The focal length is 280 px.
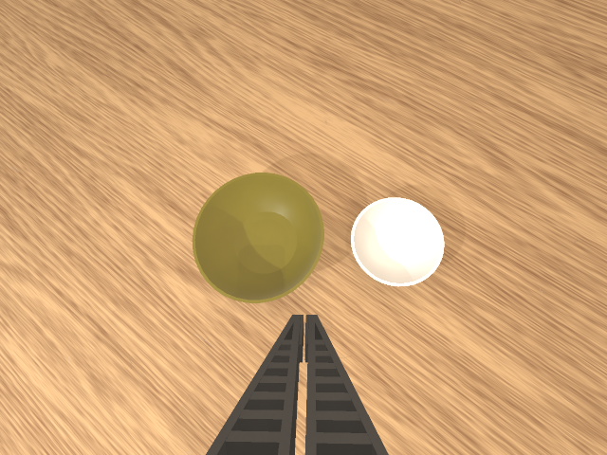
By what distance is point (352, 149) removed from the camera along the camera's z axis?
1.125 feet

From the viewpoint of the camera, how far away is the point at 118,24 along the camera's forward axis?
0.428 metres

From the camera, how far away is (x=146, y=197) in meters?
0.350

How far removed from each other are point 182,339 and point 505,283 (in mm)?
344

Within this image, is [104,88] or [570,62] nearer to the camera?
[570,62]

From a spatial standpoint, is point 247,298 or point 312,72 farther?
point 312,72

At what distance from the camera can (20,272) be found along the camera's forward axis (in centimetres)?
34.0

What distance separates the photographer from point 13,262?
13.54 inches

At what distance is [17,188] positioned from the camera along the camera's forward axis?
1.214ft

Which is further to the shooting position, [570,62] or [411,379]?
[570,62]

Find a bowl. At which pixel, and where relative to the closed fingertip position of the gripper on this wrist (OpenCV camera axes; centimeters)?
(258, 237), offset (-5.2, -2.2, 22.3)

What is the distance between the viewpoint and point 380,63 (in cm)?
37.0

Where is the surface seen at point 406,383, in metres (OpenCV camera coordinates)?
(0.100, 0.152, 0.275)

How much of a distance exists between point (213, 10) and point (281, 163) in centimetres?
27.5

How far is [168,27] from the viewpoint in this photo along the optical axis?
0.418 metres

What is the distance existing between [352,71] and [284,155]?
5.83 inches

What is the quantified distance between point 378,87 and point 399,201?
165 mm

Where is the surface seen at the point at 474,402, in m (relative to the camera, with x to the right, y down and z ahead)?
(0.162, 0.165, 0.266)
